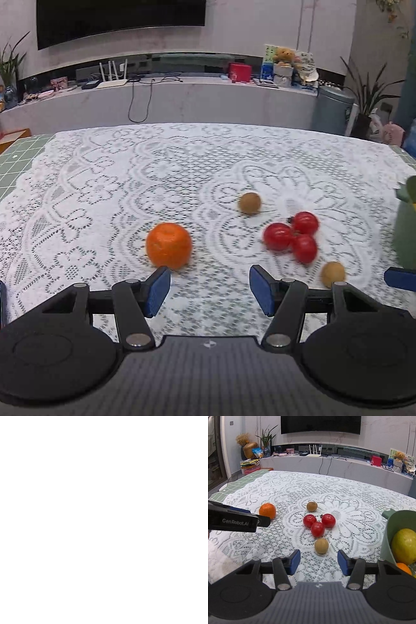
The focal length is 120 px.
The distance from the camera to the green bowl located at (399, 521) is 18.1 cm.
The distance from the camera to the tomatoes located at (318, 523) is 24.3 cm.
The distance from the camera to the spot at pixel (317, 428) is 132.4 cm.
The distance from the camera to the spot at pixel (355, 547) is 22.2 cm.
